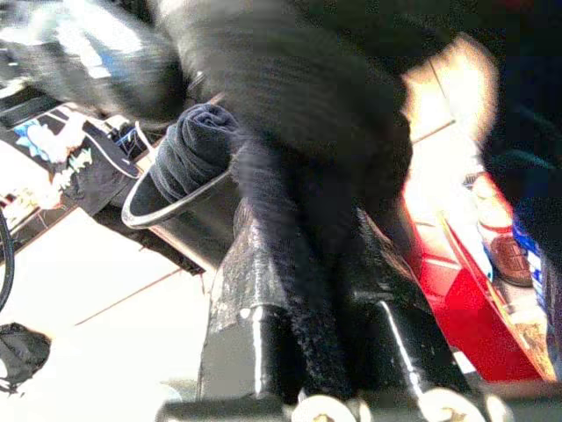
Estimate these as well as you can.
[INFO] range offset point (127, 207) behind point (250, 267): 44cm
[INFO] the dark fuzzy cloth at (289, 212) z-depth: 6cm
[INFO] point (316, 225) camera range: 6cm
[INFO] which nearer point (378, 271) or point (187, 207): point (378, 271)
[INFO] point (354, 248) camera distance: 6cm
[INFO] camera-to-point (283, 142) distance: 6cm
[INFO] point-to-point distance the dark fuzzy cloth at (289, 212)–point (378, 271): 2cm
